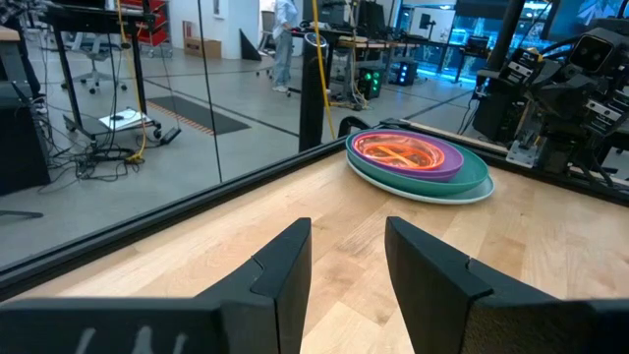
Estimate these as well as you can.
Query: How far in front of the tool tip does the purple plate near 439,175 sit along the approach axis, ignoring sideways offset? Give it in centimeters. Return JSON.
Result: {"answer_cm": 37.1}
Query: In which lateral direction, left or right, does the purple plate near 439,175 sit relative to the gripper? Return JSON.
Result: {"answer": "right"}
